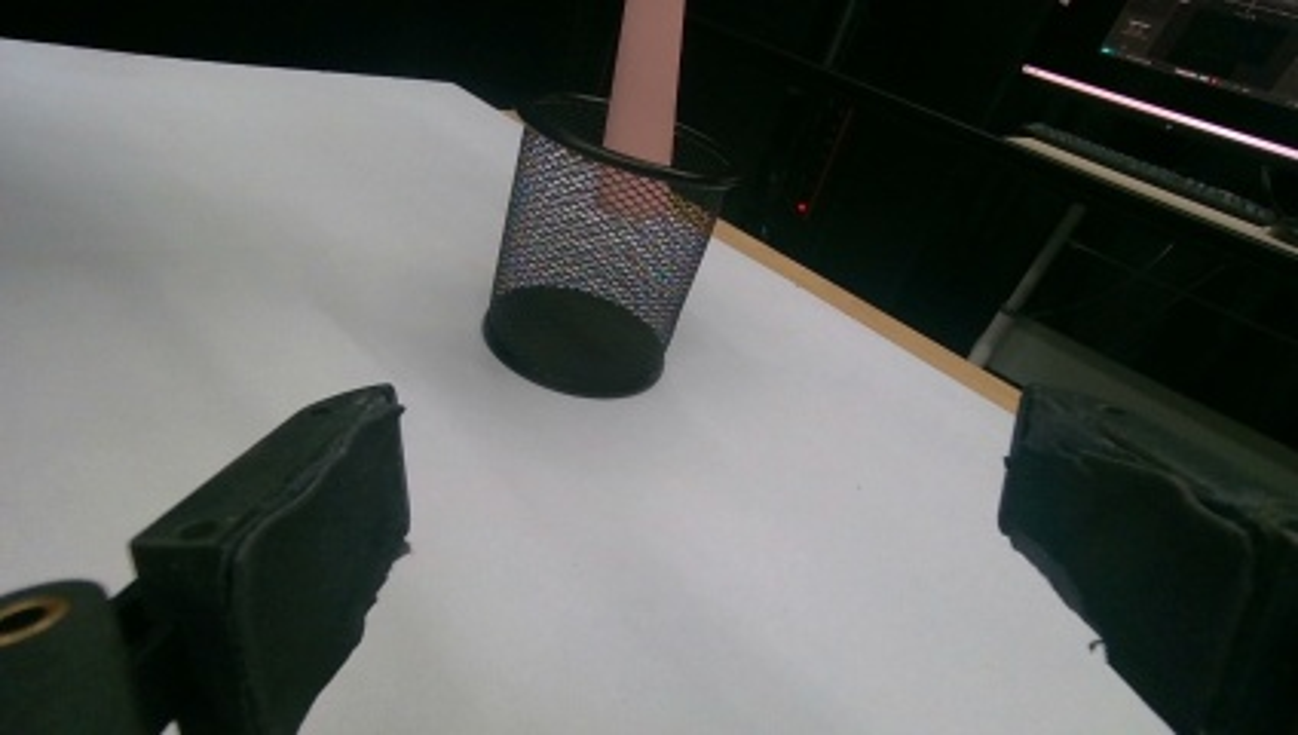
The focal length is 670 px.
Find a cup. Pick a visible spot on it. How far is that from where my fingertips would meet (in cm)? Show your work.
Where the fingertips would meet: pixel (699, 418), depth ≈ 11.2 cm
Cup: pixel (598, 261), depth ≈ 24.3 cm
Forward = object depth - fingertip depth = 24.3 - 11.2 = 13.1 cm
Right of the fingertips ≈ -2.6 cm
Down from the fingertips ≈ -4.8 cm
Straight-line distance = √(forward² + right² + down²) = √(13.1² + (-2.6)² + (-4.8)²) = 14.2 cm
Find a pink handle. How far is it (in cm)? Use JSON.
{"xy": [647, 78], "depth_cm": 23.2}
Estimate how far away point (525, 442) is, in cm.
23.6
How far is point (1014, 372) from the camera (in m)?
1.53
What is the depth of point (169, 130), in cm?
36.3
